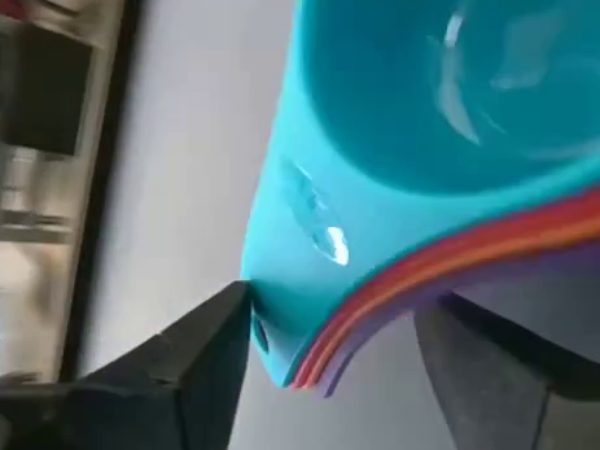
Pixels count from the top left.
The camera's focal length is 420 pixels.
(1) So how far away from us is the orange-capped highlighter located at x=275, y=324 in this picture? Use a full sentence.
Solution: I can't spot any orange-capped highlighter.
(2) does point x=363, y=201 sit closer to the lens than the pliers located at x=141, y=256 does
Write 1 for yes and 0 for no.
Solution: This photo doesn't show any pliers.
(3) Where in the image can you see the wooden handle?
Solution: This photo doesn't show any wooden handle.
(4) What's the camera's distance to the stacked handles located at x=305, y=358? Use a full sentence.
Solution: The stacked handles located at x=305, y=358 sit 9.5 cm from the camera.
(5) What's the depth to point x=161, y=30? Use a full sentence.
Solution: Point x=161, y=30 has a depth from the camera of 27.6 cm.
